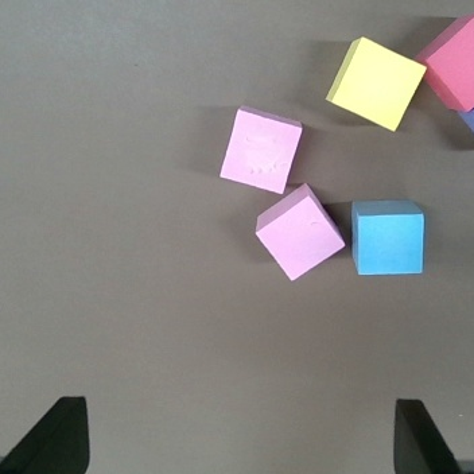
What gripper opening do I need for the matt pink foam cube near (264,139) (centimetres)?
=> About 5.9 cm.
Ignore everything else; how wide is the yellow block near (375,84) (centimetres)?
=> About 6.7 cm.
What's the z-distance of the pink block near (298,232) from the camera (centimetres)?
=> About 49.1 cm.
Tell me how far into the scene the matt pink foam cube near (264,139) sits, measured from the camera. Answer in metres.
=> About 0.467 m.
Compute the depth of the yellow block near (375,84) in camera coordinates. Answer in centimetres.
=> About 45.2 cm.
